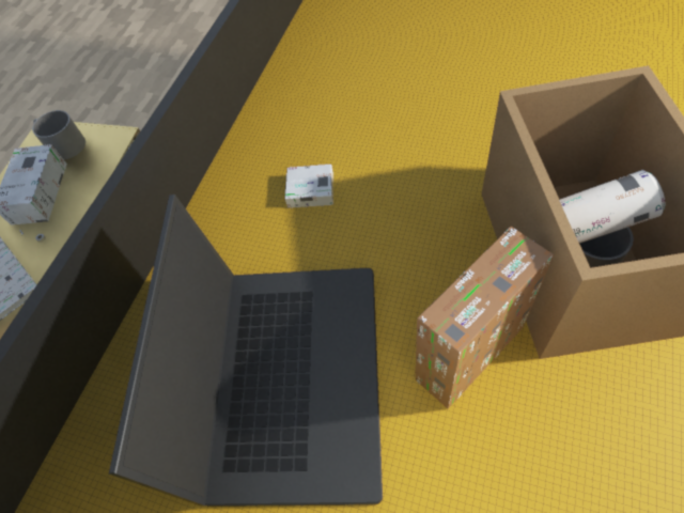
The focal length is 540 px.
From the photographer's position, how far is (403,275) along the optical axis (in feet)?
2.78

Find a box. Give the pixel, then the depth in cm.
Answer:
[309,186], 92.9 cm

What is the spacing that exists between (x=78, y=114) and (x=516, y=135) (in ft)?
8.03

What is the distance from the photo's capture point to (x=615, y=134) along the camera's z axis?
81.4 cm

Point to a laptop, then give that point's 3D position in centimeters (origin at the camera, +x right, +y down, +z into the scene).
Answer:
(251, 383), at (-12.8, 18.0, 76.2)

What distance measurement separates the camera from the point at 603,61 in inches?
41.67

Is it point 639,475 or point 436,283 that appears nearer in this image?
point 639,475

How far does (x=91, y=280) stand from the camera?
764mm

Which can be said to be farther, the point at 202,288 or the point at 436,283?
the point at 436,283

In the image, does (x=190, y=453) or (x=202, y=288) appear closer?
(x=190, y=453)

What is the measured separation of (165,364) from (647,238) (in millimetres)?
678

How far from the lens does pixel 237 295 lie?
84.3cm

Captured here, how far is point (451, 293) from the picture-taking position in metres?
0.60

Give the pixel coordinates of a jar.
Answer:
(613, 205)

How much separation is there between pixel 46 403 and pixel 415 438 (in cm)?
50.1

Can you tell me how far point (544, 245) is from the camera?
661 millimetres

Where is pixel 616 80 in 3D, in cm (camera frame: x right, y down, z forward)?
(36.7, -23.5, 72.6)

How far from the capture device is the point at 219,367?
0.77m

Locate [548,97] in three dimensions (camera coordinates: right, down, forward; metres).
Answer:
(0.281, -0.215, 0.736)

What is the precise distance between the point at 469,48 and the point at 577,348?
67.8 cm
